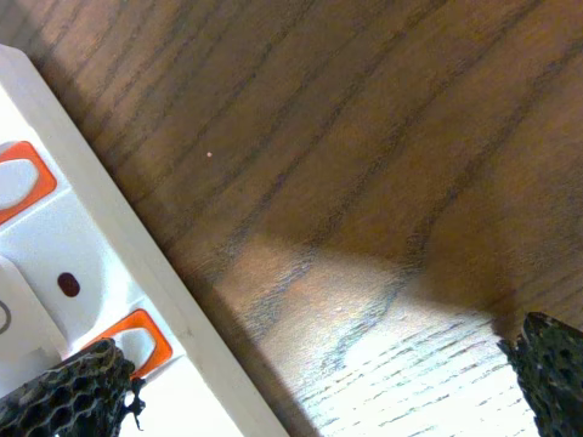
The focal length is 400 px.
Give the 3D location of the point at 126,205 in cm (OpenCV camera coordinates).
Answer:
(-4.9, -0.4, 11.8)

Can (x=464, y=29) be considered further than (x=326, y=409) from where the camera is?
No

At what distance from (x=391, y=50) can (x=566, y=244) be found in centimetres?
6.3

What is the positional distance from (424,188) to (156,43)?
83 millimetres

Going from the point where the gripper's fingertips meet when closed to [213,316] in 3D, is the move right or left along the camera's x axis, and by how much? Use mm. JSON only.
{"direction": "left", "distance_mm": 27}

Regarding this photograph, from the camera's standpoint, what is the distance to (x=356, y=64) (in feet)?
0.320

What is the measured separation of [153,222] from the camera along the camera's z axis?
0.396 feet

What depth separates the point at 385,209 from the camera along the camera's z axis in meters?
0.102

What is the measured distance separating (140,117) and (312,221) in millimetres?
59

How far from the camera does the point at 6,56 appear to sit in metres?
0.113

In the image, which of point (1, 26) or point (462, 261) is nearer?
point (462, 261)

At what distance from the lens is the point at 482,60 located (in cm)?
9.0

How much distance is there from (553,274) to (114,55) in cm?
13.1

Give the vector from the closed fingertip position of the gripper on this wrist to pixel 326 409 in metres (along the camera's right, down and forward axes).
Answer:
(0.007, 0.022, 0.022)

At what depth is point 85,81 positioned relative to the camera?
0.118m

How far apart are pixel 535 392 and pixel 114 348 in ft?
0.331

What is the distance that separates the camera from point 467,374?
4.07 inches

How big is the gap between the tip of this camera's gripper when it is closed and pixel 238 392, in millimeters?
29

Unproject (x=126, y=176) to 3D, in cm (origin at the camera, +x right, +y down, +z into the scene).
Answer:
(-4.9, -1.3, 12.0)

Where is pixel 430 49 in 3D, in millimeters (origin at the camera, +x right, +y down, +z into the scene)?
(33, -40, 92)

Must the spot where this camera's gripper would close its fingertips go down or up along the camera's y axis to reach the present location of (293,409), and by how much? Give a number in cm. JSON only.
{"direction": "down", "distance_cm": 2.4}

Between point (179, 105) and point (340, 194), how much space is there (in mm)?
52

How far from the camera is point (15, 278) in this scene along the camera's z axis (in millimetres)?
97

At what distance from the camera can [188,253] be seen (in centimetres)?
11.9
